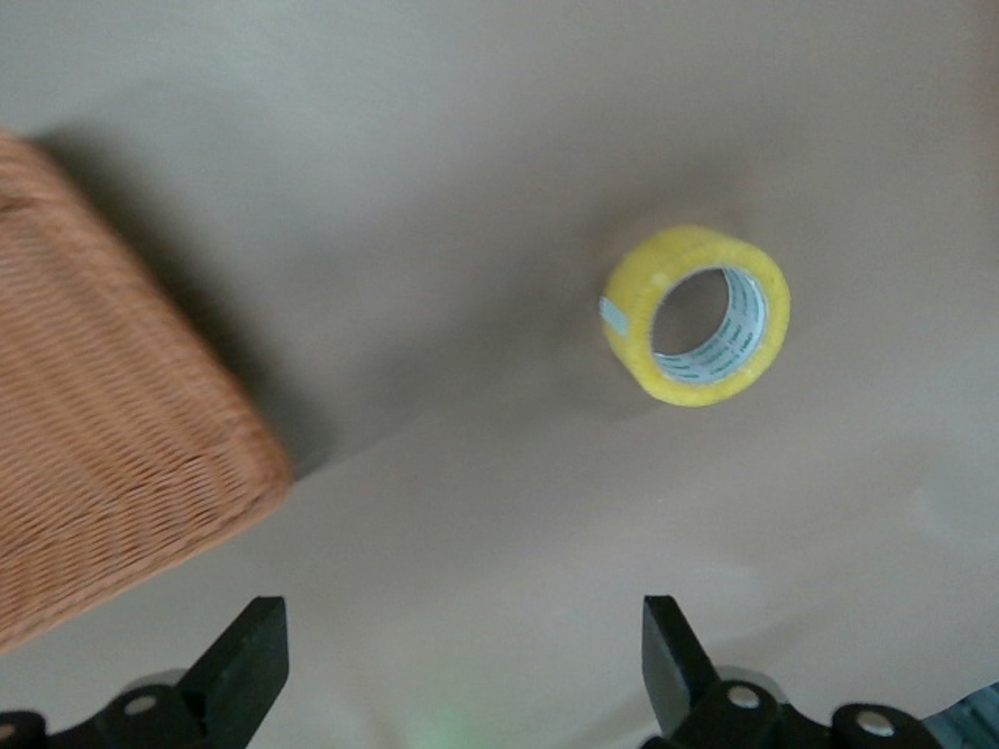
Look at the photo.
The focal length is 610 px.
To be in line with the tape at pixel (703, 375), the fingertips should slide 15 centimeters to the right.
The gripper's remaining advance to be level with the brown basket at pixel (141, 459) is 23 centimeters.
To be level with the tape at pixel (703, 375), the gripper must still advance 26 centimeters.
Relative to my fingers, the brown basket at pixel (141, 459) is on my left.
